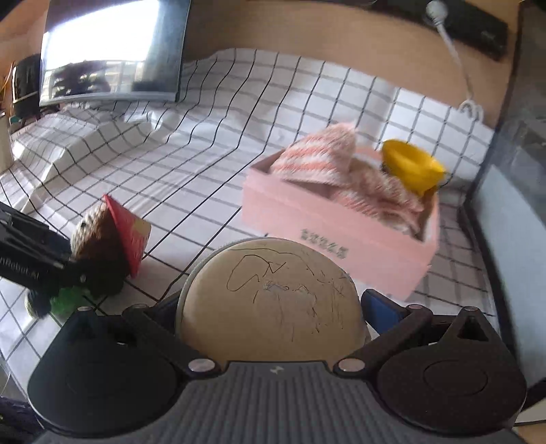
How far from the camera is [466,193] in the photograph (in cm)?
33.5

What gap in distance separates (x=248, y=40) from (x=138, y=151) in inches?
12.06

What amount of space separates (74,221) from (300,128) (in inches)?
15.15

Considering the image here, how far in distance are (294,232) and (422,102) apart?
0.981ft

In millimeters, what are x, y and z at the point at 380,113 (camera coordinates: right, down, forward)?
(171, -194, 360)

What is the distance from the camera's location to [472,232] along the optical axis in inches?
11.25

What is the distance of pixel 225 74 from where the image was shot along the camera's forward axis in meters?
0.434

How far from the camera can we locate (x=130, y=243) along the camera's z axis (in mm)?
179

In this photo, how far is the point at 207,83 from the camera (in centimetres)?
44.4

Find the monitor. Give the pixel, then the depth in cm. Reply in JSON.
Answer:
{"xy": [113, 51], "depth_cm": 35.4}

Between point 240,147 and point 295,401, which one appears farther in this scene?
point 240,147

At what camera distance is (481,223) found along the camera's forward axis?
0.271 meters

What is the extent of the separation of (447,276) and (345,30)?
0.415 m

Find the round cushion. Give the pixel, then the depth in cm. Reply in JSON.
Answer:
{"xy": [270, 301], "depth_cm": 9.6}

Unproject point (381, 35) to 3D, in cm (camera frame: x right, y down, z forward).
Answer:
(17.4, -32.5, 29.9)

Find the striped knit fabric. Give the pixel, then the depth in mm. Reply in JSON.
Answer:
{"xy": [321, 161], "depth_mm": 238}

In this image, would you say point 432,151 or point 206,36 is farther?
point 206,36

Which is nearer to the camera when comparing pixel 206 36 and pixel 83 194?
pixel 83 194

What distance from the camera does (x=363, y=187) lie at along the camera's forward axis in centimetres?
24.4

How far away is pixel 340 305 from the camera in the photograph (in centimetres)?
10.4
